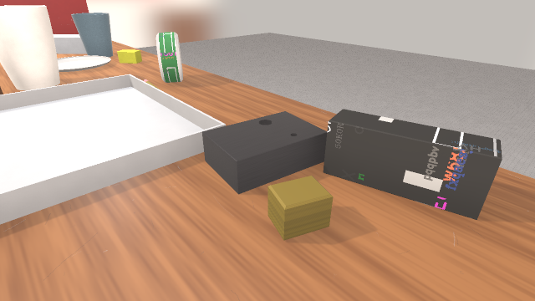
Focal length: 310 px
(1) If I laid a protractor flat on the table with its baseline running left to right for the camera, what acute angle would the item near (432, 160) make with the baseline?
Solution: Roughly 32 degrees.
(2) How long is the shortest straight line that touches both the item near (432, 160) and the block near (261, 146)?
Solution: Roughly 0.7 cm.
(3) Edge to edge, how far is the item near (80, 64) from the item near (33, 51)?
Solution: Roughly 3.7 cm.
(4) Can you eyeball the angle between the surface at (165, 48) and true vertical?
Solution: Roughly 33 degrees.
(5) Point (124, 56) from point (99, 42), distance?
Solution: Roughly 9.8 cm.
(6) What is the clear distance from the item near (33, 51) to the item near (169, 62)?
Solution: Roughly 17.0 cm.
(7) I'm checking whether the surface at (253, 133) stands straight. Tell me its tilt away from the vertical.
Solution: Roughly 90 degrees.
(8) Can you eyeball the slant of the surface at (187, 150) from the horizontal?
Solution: Roughly 90 degrees.
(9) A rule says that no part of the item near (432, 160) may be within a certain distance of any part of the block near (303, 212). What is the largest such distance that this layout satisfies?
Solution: Roughly 5.0 cm.
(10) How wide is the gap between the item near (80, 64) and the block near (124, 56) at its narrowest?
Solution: Roughly 1.6 cm.
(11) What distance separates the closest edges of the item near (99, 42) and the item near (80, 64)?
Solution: Roughly 1.6 cm.
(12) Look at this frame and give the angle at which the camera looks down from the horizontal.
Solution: Roughly 28 degrees.
